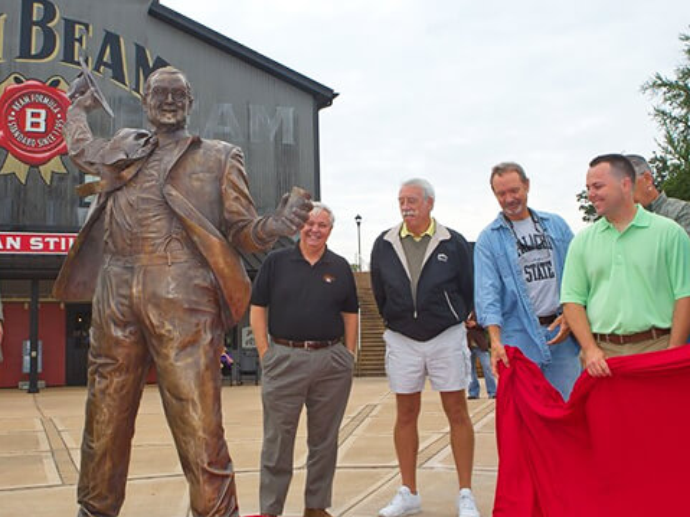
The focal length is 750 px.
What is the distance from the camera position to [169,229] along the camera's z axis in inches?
137

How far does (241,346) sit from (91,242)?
17.0m

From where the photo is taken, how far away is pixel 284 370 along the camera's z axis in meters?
4.71

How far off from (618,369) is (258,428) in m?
6.69

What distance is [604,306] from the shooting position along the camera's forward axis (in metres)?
3.89

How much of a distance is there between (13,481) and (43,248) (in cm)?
1247

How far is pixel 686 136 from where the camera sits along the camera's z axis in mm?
28299

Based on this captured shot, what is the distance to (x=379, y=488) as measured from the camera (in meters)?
5.71

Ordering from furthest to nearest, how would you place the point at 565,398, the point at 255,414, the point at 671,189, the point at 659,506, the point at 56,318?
the point at 671,189, the point at 56,318, the point at 255,414, the point at 565,398, the point at 659,506

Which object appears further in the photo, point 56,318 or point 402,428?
point 56,318

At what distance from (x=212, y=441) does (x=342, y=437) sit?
5.30 metres

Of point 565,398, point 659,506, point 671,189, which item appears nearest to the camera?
point 659,506

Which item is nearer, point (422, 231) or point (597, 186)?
point (597, 186)

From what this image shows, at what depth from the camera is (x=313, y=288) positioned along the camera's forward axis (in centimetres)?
487

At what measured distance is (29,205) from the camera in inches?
747

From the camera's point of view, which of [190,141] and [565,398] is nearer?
[190,141]

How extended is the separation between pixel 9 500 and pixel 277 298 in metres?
2.61

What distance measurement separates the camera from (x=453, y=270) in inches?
194

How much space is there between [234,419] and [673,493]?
26.2 feet

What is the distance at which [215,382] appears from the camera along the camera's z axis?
343cm

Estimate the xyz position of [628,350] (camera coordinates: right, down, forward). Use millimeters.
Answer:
(1434, 468, 3840)

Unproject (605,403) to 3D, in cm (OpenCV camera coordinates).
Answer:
(122, 68, 355)

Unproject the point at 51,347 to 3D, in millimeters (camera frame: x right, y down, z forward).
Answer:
(-8010, 2435, 20244)
